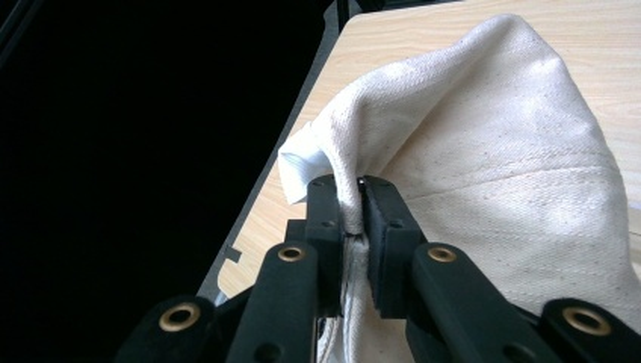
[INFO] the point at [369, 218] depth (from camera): 9.3 cm.
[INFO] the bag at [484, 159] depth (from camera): 16.0 cm.
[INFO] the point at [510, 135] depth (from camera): 15.4 cm.
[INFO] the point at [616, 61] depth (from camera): 34.7 cm.
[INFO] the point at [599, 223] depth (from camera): 13.3 cm.
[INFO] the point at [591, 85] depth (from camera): 35.1 cm.
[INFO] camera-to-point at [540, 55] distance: 14.5 cm.
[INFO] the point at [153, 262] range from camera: 105.0 cm.
